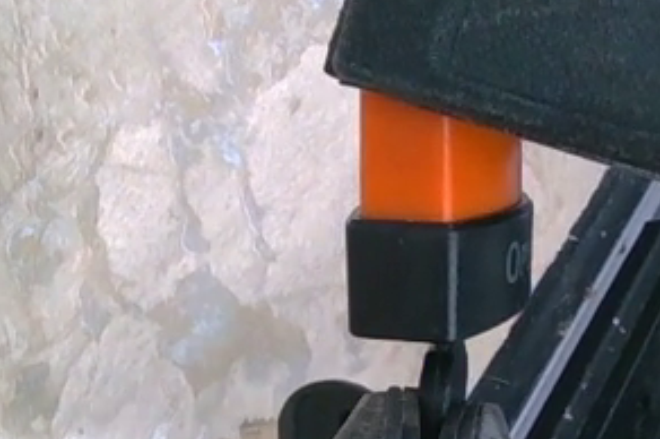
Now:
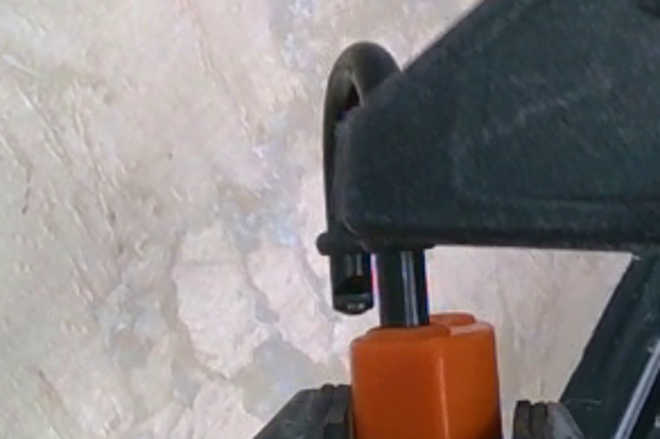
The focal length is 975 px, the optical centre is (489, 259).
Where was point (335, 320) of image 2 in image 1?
[270, 259]
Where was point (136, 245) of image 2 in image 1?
[59, 134]
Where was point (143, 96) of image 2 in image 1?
out of view
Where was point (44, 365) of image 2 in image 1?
out of view
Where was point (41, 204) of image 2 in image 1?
out of view
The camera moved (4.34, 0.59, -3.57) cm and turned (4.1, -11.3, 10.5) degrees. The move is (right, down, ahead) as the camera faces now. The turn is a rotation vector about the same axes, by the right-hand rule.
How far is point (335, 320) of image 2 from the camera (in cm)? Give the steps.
Match in image 1: (270, 259)
Lens distortion: small
With the camera's turn undone = (270, 259) rotated by (-4.1, 11.3, -10.5) degrees = (474, 350)
Parallax in x = 474 − 335 = 139 px
Pixels from centre = 474 − 489 = -15 px
Depth = (focal length × move right − pixels from centre × move ahead) ÷ parallax = (975 × 4.34 − (-15) × (-3.57)) ÷ 139 = (4231.5 − 53.55) ÷ 139 = 4177.95 ÷ 139 = 30.1 cm
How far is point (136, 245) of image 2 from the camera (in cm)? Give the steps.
Match in image 1: (59, 134)
Lens distortion: small
With the camera's turn undone = (59, 134) rotated by (-4.1, 11.3, -10.5) degrees = (265, 268)
Parallax in x = 265 − 136 = 129 px
Pixels from centre = 265 − 489 = -224 px
Depth = (focal length × move right − pixels from centre × move ahead) ÷ parallax = (975 × 4.34 − (-224) × (-3.57)) ÷ 129 = (4231.5 − 799.68) ÷ 129 = 3431.82 ÷ 129 = 26.6 cm
